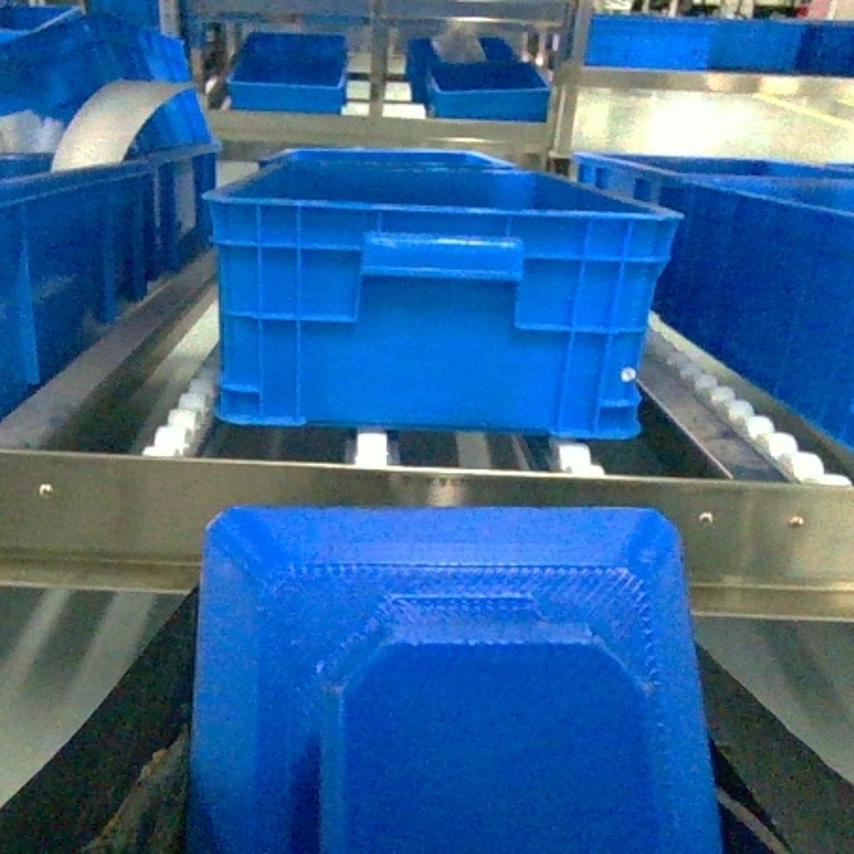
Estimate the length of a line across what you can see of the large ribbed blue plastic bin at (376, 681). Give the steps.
Actual size ≈ 4.4 cm
Opposite edges: (197, 681), (698, 681)
Apparent size = 698 − 197 = 501 px
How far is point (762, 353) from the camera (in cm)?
67.9
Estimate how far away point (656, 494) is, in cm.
46.9
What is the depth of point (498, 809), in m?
0.06
